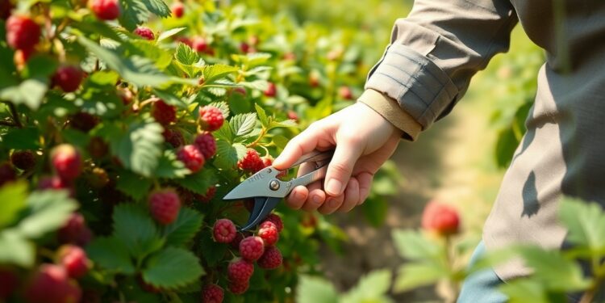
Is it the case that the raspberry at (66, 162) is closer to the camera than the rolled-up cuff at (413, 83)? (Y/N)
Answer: Y
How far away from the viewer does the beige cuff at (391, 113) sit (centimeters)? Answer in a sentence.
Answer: The beige cuff at (391, 113) sits 115.3 centimeters from the camera.
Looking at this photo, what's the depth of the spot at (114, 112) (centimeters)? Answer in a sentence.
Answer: The depth of the spot at (114, 112) is 88.6 centimeters.
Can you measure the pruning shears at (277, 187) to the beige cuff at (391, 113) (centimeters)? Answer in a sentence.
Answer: Measured in 3D, the distance from the pruning shears at (277, 187) to the beige cuff at (391, 113) is 16.9 centimeters.
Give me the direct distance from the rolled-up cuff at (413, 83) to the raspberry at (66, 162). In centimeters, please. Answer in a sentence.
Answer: The distance separating the rolled-up cuff at (413, 83) and the raspberry at (66, 162) is roughly 45.5 centimeters.
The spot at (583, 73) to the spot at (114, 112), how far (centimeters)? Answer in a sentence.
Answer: distance from the spot at (583, 73) to the spot at (114, 112) is roughly 46.4 centimeters
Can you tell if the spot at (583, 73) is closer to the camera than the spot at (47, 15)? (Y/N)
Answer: N
